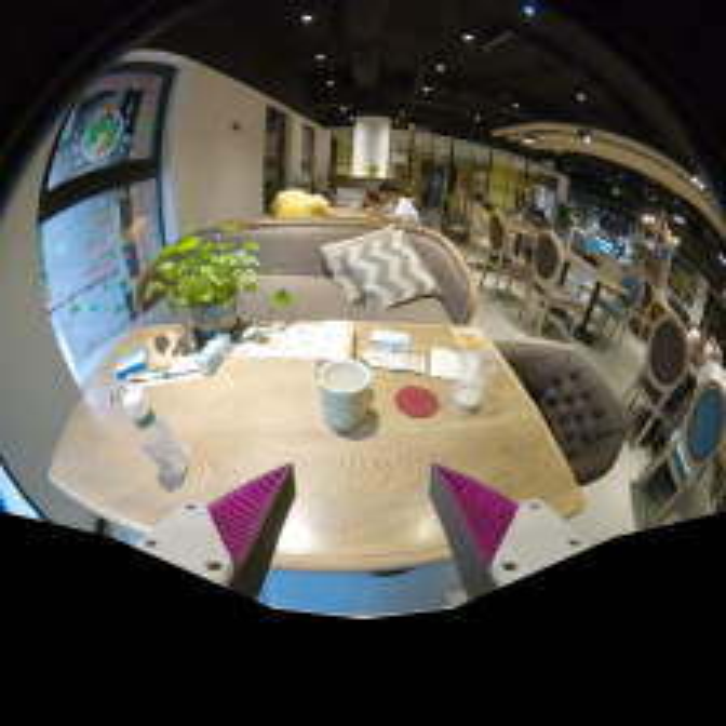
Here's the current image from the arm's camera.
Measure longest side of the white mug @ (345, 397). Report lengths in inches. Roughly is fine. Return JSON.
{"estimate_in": 5}
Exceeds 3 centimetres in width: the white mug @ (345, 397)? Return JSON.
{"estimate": true}
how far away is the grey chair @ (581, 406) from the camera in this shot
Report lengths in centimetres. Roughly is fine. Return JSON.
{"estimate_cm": 73}
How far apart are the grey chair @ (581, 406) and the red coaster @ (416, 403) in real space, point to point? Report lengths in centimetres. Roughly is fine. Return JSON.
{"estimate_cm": 66}
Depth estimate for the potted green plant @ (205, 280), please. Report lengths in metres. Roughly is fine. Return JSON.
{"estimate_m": 0.56}
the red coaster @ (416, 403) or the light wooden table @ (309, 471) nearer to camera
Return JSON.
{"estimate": "light wooden table"}
